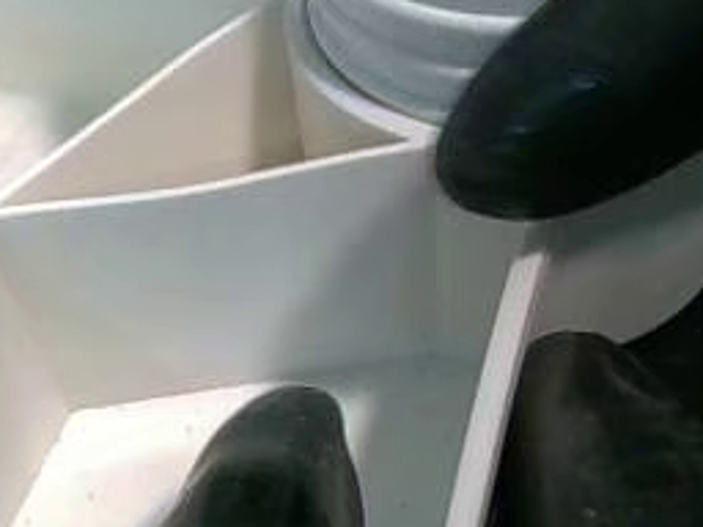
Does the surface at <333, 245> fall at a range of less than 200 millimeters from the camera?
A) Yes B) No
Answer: A
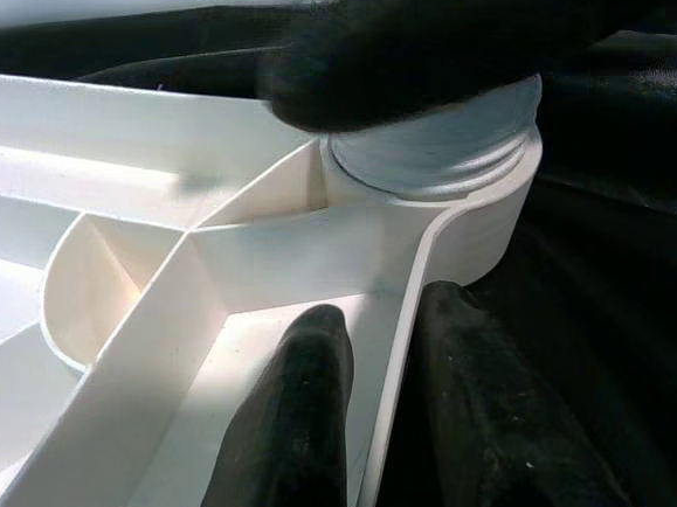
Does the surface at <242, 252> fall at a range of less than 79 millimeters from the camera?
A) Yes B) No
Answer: B
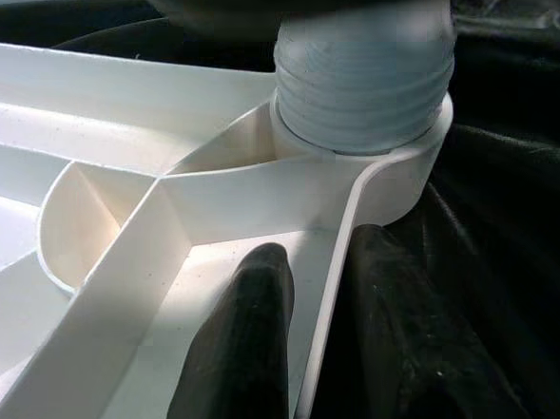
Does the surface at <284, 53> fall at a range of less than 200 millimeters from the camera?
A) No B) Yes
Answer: B
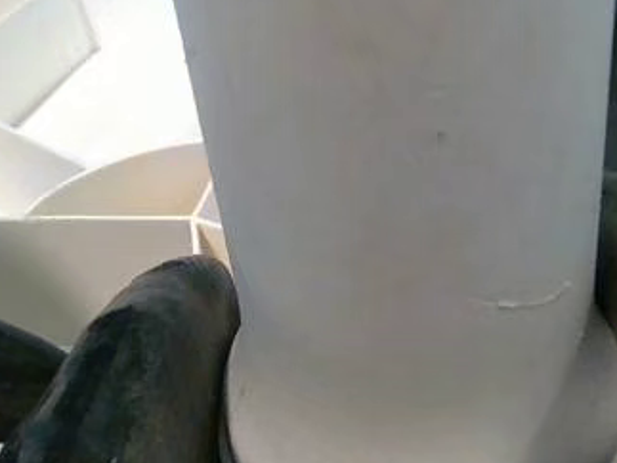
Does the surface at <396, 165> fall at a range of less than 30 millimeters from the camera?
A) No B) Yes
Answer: A
